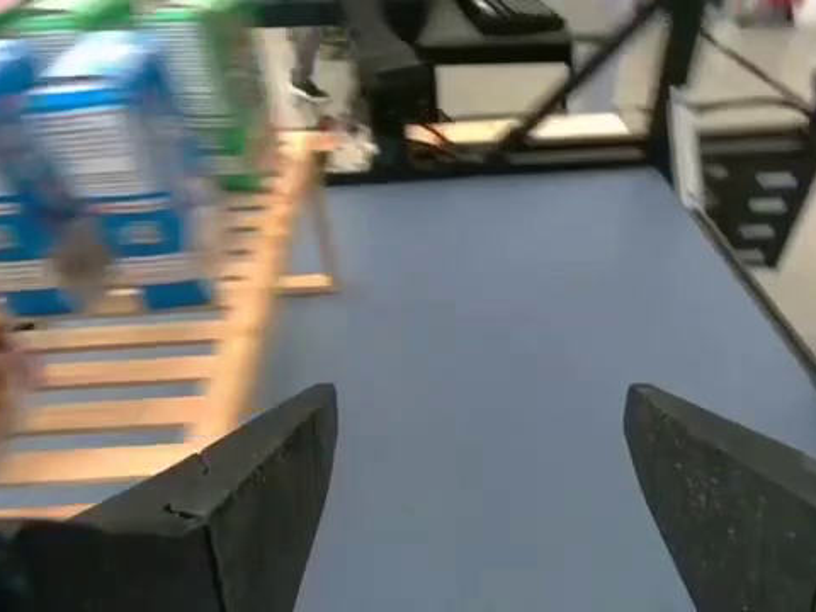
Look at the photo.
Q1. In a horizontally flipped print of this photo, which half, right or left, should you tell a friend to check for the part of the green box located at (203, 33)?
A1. Right

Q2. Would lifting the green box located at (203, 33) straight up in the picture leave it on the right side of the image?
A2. No

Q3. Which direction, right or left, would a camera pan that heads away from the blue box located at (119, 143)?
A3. Right

